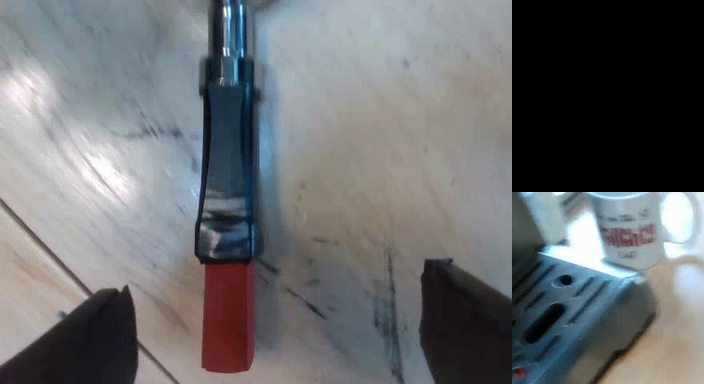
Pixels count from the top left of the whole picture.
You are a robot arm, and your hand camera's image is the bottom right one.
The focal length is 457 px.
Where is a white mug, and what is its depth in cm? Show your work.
Position in the image: (628, 217)
Edge pixels: (599, 226), (693, 194)
Size in pixels = sqrt((693 - 599)^2 + (226 - 194)^2) = 99 px
True size: about 11.0 cm
Distance from the camera = focal length * true size / size in pixels = 457 * 11.0 / 99 = 50.8 cm
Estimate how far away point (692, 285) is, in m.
0.52
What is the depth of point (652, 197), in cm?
49.0
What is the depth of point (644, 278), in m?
0.45
